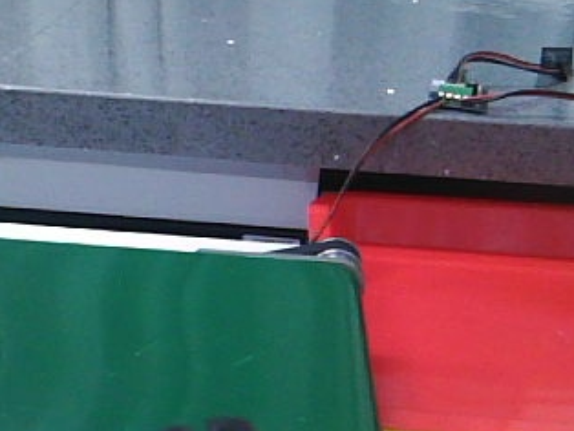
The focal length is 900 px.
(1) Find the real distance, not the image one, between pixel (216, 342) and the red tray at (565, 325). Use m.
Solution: 0.251 meters or so.
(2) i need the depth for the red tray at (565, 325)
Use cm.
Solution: The red tray at (565, 325) sits about 52.4 centimeters away.
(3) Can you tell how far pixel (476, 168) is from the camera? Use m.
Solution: The camera is 0.568 meters from pixel (476, 168).
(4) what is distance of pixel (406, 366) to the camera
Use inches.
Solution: Maybe 18.5 inches.
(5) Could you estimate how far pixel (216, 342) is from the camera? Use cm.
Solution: 35.3 centimeters or so.
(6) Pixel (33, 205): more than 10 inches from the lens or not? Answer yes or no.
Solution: Yes
